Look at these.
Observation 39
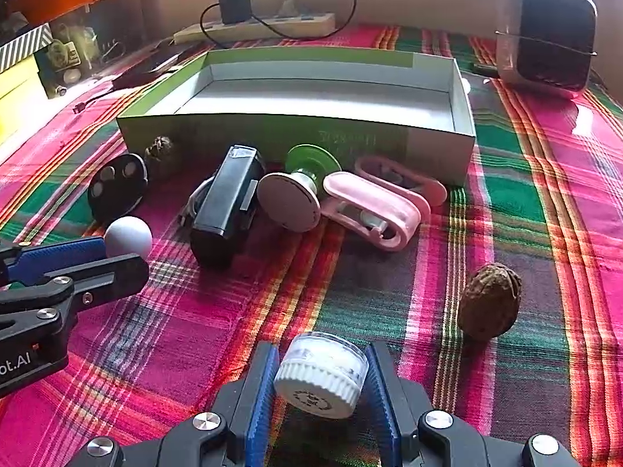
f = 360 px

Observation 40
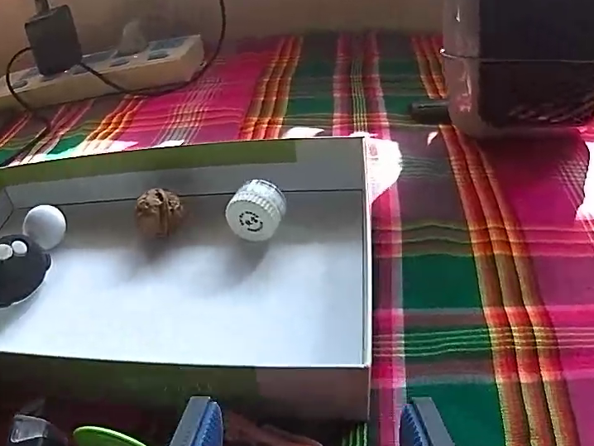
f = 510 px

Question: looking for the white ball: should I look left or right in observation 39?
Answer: left

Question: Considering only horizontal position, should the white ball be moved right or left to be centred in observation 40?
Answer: right

